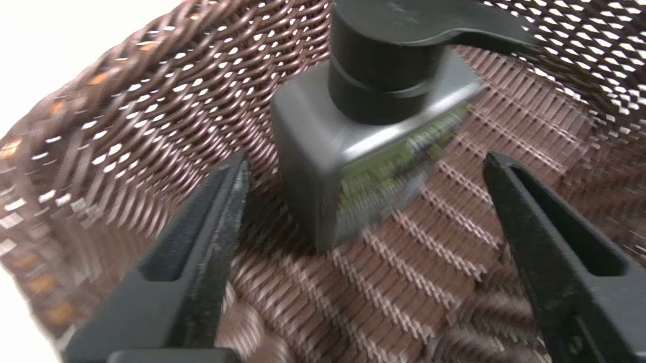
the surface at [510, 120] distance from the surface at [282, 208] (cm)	17
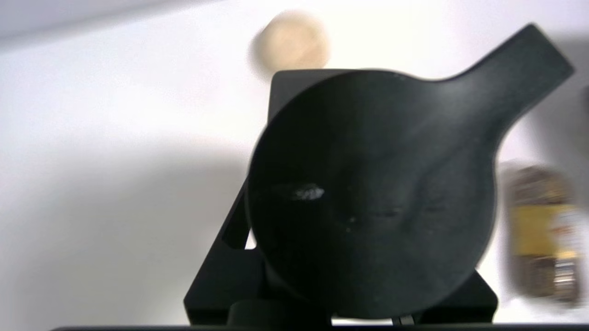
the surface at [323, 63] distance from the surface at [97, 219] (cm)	28
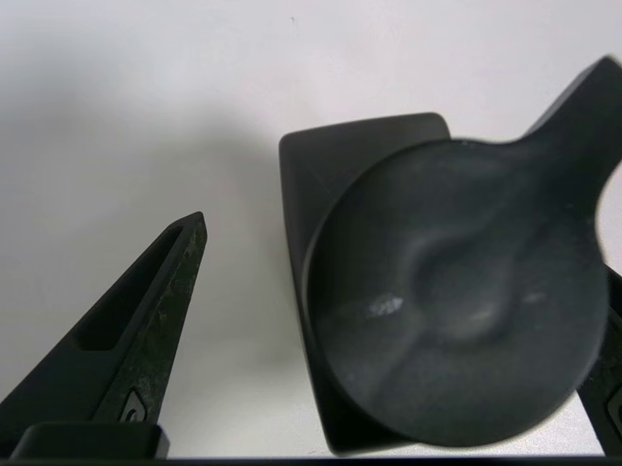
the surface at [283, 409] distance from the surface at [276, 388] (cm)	1
